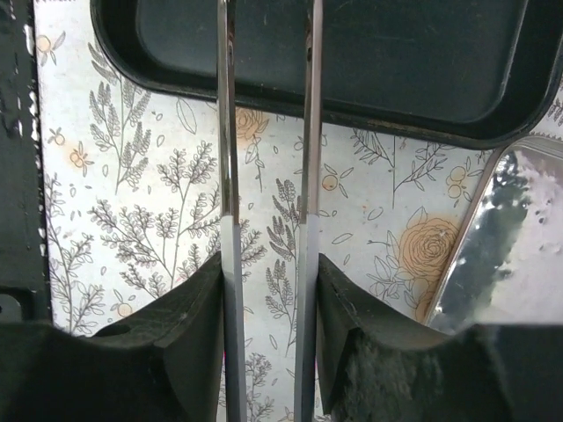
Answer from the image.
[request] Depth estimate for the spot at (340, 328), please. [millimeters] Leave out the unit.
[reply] 80
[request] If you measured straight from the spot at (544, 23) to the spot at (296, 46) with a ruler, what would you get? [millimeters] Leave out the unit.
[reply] 133
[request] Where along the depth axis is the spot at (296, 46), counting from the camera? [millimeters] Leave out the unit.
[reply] 213
